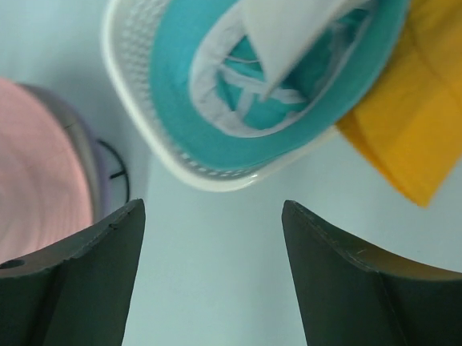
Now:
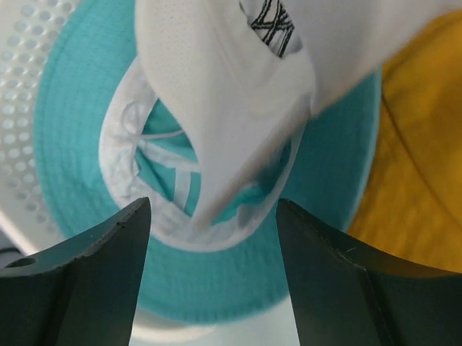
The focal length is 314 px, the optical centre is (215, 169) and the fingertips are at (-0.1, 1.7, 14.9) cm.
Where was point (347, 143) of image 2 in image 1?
[381, 43]
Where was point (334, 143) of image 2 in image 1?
[372, 46]
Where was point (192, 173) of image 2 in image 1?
[255, 94]
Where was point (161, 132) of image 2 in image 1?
[240, 58]
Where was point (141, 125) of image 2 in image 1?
[228, 49]
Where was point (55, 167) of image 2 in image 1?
[159, 63]
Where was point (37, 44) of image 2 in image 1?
out of view
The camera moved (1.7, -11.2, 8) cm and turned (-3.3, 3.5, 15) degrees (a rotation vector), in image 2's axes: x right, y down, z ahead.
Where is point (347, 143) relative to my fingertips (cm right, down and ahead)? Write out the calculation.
In image 1: (381, 43)
Lens distortion: small
Corrected for the turn = (381, 43) rotated by (3.3, -3.5, -15) degrees = (322, -11)
Parallax in y = -11 - 143 = -154 px
Pixels from centre = -11 - 169 = -180 px
Depth = (focal length · move down - pixels from centre · move ahead) / parallax = (314 · (-11.2) - (-180) · 8) / (-154) = (-3516.8 - (-1440)) / (-154) = -2076.8 / (-154) = 13.5 cm
Right of the camera = (x - centre x) · depth / focal length = (347 - 215) · 13.5 / 314 = 5.7 cm
Down from the camera = (y - centre y) · depth / focal length = (143 - 169) · 13.5 / 314 = -1.1 cm
From the fingertips = (right, down, depth) - fingertips = (5.7, -1.1, 13.5) - (-0.1, 1.7, 14.9) = (5.8, -2.8, -1.4) cm
Between the fingers? no
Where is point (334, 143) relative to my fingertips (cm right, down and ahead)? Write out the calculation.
In image 1: (372, 46)
Lens distortion: small
Corrected for the turn = (372, 46) rotated by (3.3, -3.5, -15) degrees = (314, -6)
Parallax in y = -6 - 143 = -149 px
Pixels from centre = -6 - 169 = -175 px
Depth = (focal length · move down - pixels from centre · move ahead) / parallax = (314 · (-11.2) - (-175) · 8) / (-149) = (-3516.8 - (-1400)) / (-149) = -2116.8 / (-149) = 14.2 cm
Right of the camera = (x - centre x) · depth / focal length = (334 - 215) · 14.2 / 314 = 5.4 cm
Down from the camera = (y - centre y) · depth / focal length = (143 - 169) · 14.2 / 314 = -1.2 cm
From the fingertips = (right, down, depth) - fingertips = (5.4, -1.2, 14.2) - (-0.1, 1.7, 14.9) = (5.5, -2.9, -0.7) cm
Between the fingers? no
